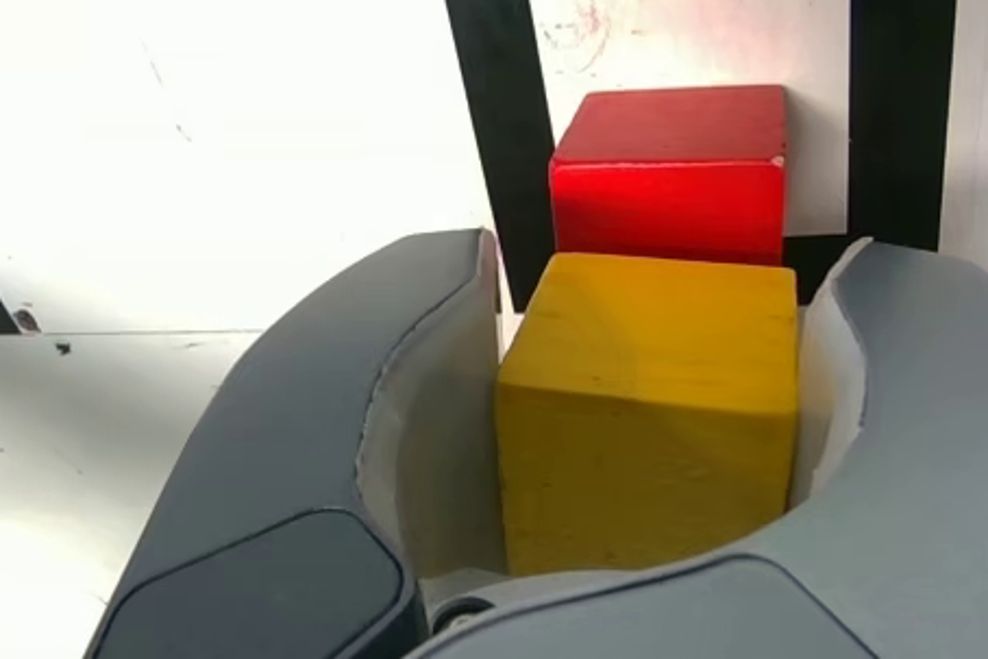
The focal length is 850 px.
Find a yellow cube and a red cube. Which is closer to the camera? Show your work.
Yellow cube: pixel (649, 403), depth ~ 11.0 cm
Red cube: pixel (675, 168), depth ~ 14.2 cm
Compare the depths: 11.0 < 14.2
Answer: yellow cube
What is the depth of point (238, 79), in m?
0.202
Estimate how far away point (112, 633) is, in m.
0.067
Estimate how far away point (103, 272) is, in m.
0.249
